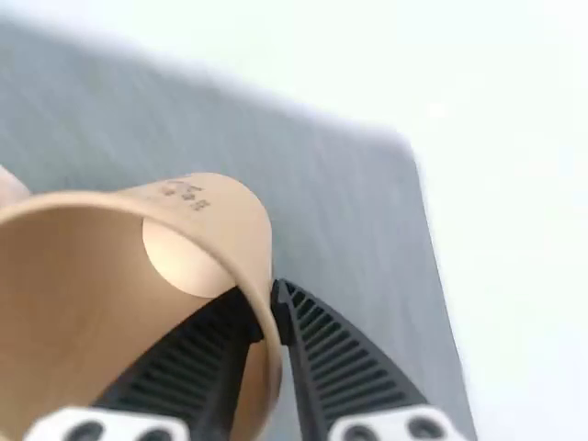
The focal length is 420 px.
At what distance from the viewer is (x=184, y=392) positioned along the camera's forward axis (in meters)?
0.085

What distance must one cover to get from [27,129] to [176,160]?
135 mm

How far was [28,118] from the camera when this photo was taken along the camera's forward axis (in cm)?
38.8

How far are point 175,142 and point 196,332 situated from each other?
372 millimetres

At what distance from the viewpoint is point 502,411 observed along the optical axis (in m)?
0.509

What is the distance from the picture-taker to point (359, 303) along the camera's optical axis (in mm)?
478

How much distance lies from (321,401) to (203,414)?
0.023 meters

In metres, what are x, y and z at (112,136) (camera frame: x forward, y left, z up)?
(0.417, 0.176, 0.080)

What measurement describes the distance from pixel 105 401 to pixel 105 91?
0.419m

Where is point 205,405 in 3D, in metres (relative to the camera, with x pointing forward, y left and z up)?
(0.082, 0.016, -0.037)

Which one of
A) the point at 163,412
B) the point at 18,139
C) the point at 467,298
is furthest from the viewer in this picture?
the point at 467,298

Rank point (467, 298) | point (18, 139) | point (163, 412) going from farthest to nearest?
1. point (467, 298)
2. point (18, 139)
3. point (163, 412)

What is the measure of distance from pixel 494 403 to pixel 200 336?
534 millimetres

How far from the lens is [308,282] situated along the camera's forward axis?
0.457 metres

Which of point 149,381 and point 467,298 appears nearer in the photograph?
point 149,381

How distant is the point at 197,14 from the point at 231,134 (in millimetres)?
129

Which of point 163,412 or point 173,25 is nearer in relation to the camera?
point 163,412

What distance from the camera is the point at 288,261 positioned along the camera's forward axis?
1.494 ft

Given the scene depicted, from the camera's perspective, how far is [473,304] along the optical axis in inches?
21.75

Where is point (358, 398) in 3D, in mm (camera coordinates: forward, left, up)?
(85, -14, -37)

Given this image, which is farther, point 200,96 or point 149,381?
point 200,96

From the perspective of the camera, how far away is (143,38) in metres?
0.446

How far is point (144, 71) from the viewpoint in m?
0.464
